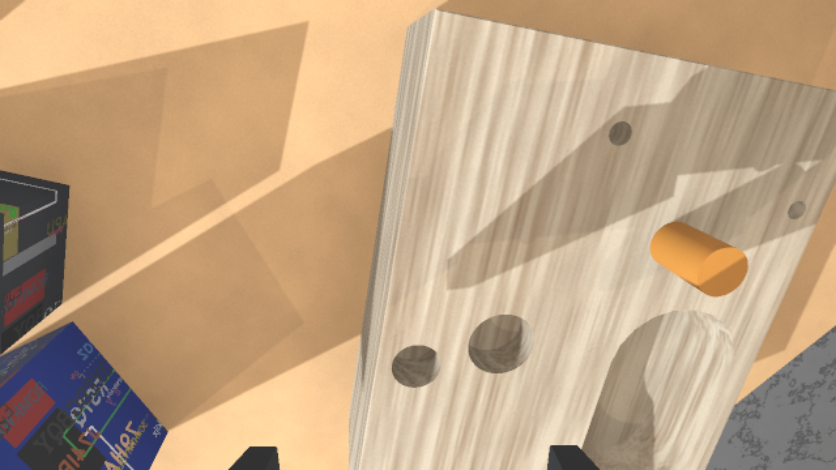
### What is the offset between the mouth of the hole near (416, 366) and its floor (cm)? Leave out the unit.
1.7

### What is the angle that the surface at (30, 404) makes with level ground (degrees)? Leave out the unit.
90

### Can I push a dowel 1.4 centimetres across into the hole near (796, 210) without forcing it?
no

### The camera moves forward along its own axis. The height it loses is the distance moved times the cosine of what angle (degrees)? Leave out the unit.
21

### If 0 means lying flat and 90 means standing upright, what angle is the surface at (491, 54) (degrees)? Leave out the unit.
0

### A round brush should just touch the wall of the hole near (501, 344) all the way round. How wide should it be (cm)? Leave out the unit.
2.3

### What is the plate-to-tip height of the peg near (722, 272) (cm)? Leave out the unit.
2.3

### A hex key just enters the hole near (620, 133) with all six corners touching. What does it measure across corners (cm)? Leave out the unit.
0.7

